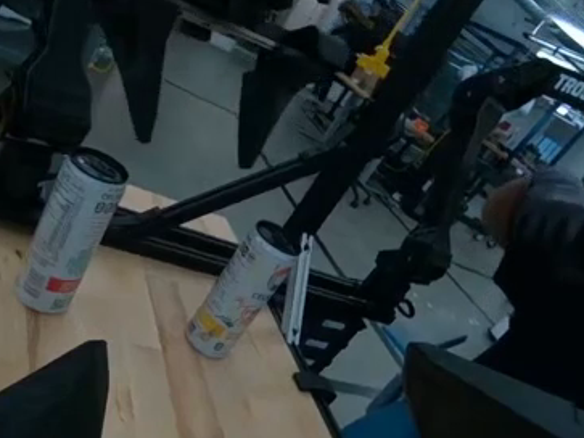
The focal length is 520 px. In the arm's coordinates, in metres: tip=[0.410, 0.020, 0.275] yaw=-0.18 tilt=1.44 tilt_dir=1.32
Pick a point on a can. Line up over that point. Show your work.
Can: pixel (92, 177)
Going straight down, the gripper lands: below the image
Error right in the image ≈ -0.075 m
Error up in the image ≈ 0.329 m
Image right, in the arm's axes = (cos(yaw), sin(yaw)) = (cos(-0.18), sin(-0.18)) = (0.984, -0.179)
Image up, in the arm's axes = (-sin(yaw), cos(yaw)) = (0.179, 0.984)
Move = error right × image right + error up × image up = -0.075 × (0.984, -0.179) + 0.329 × (0.179, 0.984) = (-0.015, 0.337) m
New position = tip + move = (0.410, 0.020) + (-0.015, 0.337) = (0.395, 0.357) m
Length of the move = √((-0.015)² + 0.337²) = 0.337 m
Already lined up (within 0.02 m)? 0.337 ≥ 0.02, so no
